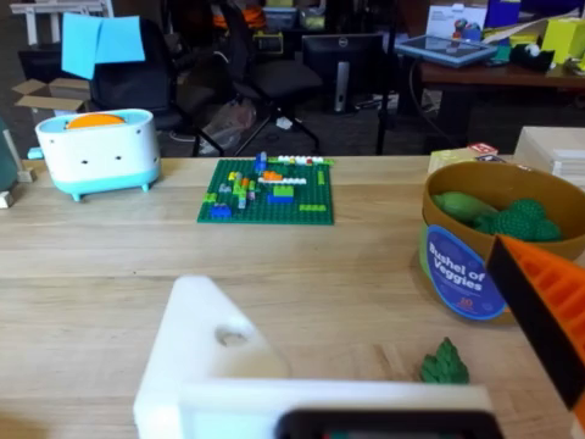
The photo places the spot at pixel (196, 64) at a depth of 269.5 centimeters.
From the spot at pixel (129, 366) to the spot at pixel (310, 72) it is 244.3 centimeters.
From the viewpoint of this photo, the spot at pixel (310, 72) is 259.0 centimeters away.
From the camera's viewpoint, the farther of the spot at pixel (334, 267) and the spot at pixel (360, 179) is the spot at pixel (360, 179).
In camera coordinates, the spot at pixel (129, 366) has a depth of 36.1 centimeters.
